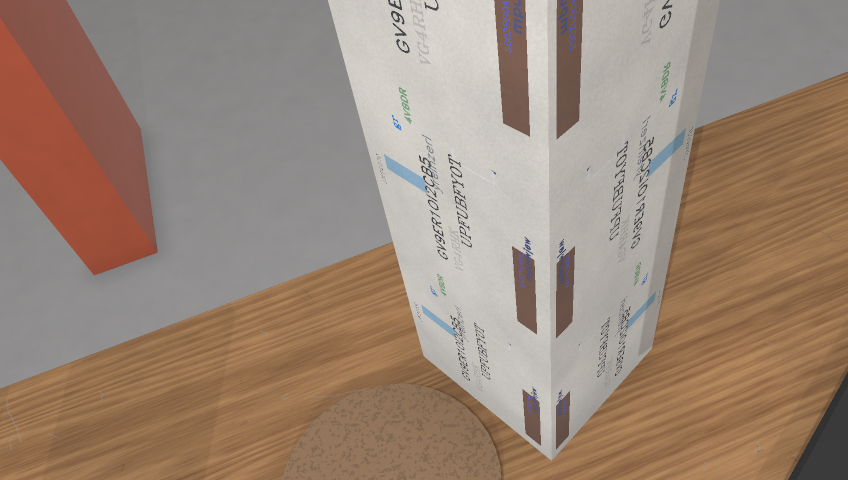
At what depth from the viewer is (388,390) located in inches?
11.61

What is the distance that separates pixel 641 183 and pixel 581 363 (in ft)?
0.233

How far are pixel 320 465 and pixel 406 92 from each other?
0.166 meters

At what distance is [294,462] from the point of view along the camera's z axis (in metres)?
0.280

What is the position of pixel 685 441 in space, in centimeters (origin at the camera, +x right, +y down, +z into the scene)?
(10.0, 7.7, 26.7)

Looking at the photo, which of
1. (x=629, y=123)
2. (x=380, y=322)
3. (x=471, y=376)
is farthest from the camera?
(x=380, y=322)

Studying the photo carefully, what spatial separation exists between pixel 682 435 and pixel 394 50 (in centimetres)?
19.0

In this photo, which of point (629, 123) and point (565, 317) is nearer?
point (629, 123)

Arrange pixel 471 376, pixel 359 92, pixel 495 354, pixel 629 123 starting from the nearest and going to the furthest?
1. pixel 629 123
2. pixel 359 92
3. pixel 495 354
4. pixel 471 376

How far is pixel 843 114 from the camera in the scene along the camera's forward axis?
0.369 meters

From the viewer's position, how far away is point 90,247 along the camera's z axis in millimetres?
1362

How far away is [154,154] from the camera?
5.417ft

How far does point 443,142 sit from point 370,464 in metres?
0.151

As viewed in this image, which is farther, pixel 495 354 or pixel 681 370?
pixel 681 370

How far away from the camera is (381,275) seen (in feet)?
1.122

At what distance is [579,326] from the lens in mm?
216

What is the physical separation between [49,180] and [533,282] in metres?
1.257

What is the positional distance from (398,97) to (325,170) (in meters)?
1.366

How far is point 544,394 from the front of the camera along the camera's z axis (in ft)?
0.764

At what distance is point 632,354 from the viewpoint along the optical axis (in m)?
0.277

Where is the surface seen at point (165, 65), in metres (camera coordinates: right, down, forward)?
(-0.708, -0.478, 1.903)

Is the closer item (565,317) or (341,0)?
(341,0)

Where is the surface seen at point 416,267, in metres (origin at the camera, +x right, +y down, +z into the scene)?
(-0.003, 0.010, 0.248)
